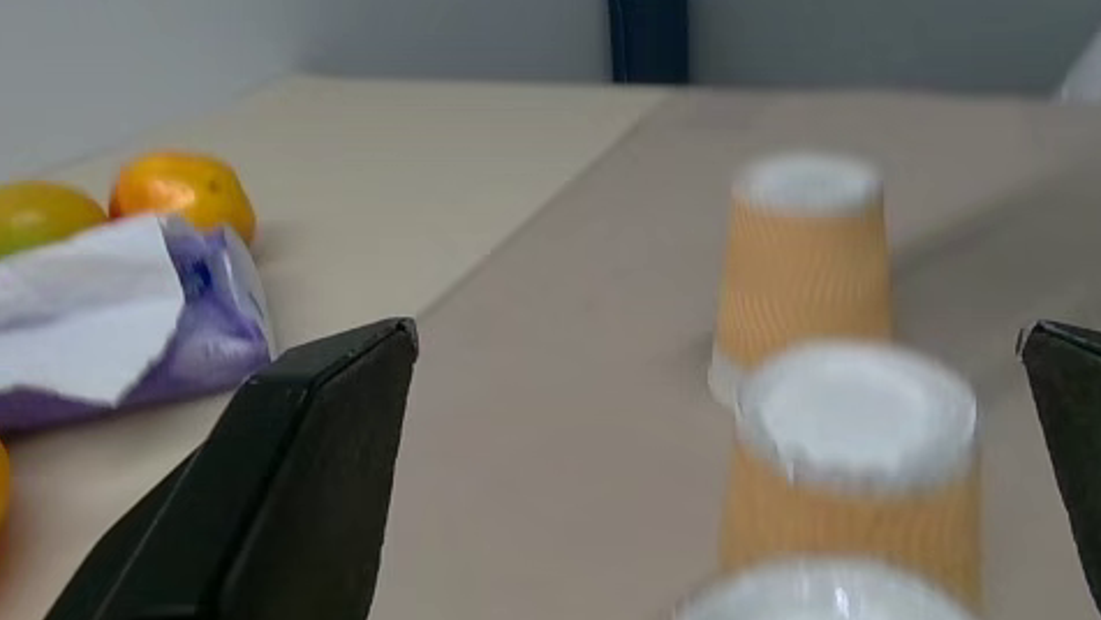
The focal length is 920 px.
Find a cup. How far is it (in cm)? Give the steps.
Pixel: (806, 274)
Endpoints: (722, 279), (889, 279)
Size in pixels = 889 − 722 = 167 px
Physical size ≈ 5.9 cm
Depth = focal length × physical size ÷ size in pixels = 920 × 5.9 ÷ 167 = 32.5 cm
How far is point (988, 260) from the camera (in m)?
0.445
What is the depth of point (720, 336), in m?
0.344
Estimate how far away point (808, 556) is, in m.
0.184
